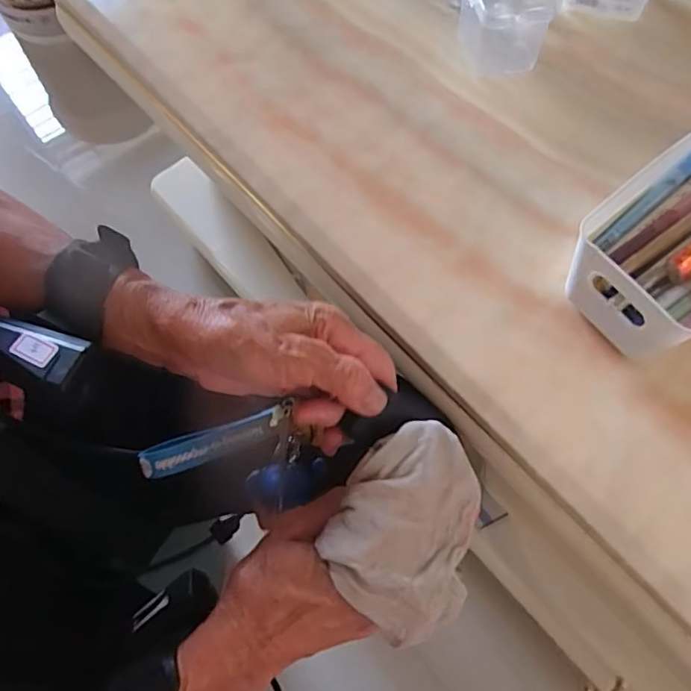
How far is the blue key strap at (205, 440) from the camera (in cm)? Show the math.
Endpoints: (140, 467), (289, 417)
Actual size ≈ 9.8 cm
Size in the image = √((289 − 140)² + (467 − 417)²) = 157 px
Focal length ≈ 580 px
Depth = focal length × actual size / size in the image = 580 × 9.8 / 157 = 36.2 cm
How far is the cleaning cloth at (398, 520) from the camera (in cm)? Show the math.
Endpoints: (406, 423), (406, 647)
Actual size ≈ 11.7 cm
Size in the image = 647 − 423 = 224 px
Depth = focal length × actual size / size in the image = 580 × 11.7 / 224 = 30.3 cm
